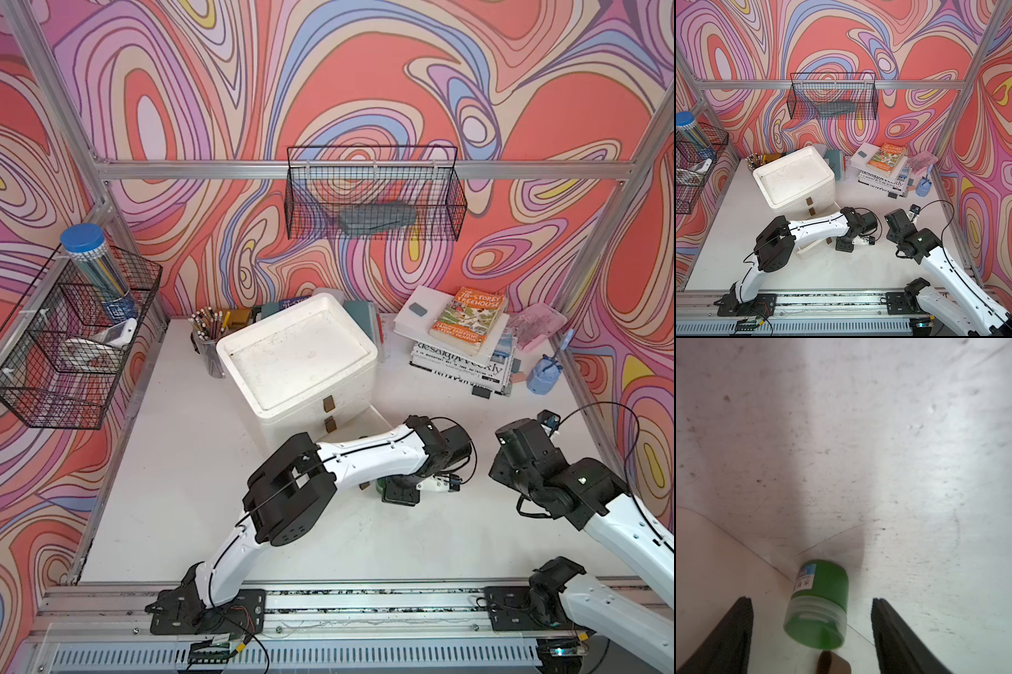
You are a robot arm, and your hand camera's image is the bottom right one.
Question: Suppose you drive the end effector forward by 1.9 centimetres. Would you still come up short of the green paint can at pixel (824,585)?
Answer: no

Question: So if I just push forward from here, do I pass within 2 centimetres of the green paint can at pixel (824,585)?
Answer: yes

